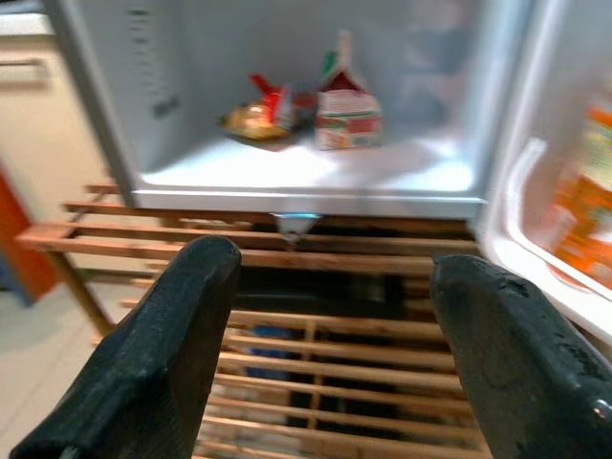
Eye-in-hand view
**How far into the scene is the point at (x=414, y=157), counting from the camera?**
444 millimeters

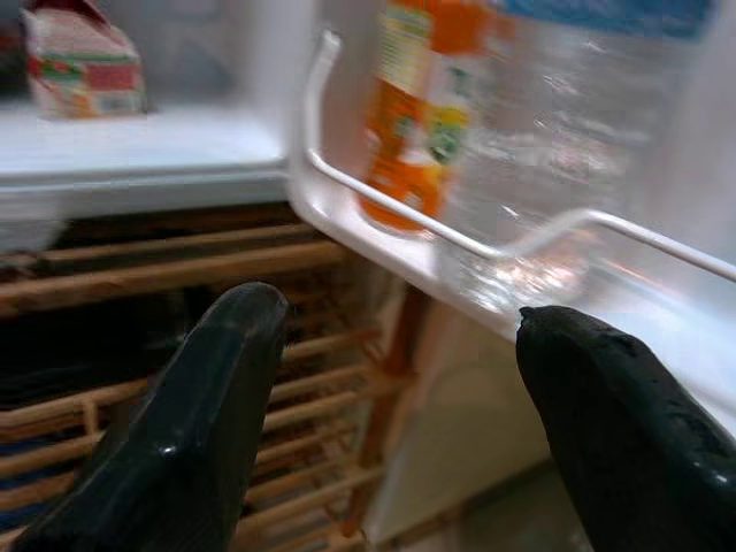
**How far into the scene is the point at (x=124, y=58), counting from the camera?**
364 millimeters

